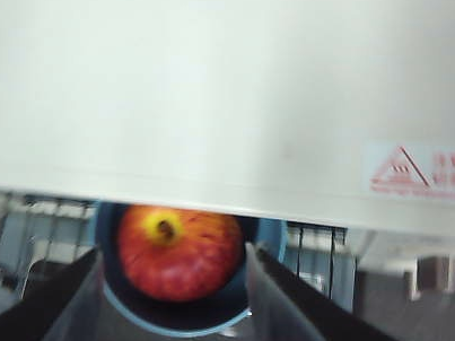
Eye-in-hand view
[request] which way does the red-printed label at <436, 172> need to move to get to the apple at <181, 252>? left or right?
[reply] Left.
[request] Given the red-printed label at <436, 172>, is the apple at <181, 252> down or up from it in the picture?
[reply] Down.
